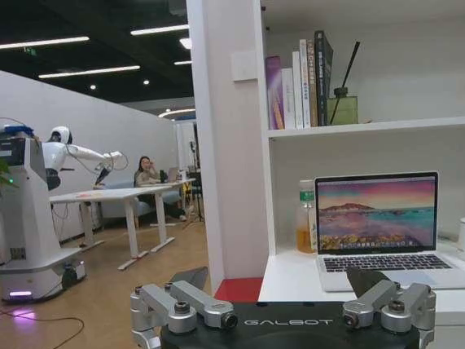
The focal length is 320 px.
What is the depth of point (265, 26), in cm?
97.7
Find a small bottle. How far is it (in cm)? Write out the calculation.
Pixel: (306, 226)
Edge pixels: (306, 180), (306, 252)
Span in the image = 252 - 180 = 72 px
Physical span ≈ 20.3 cm
Depth = focal length * physical span / span in the image = 320 * 20.3 / 72 = 90.2 cm
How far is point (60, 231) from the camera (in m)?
4.20
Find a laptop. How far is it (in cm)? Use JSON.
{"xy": [375, 219], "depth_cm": 81.2}
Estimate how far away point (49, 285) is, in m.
2.54
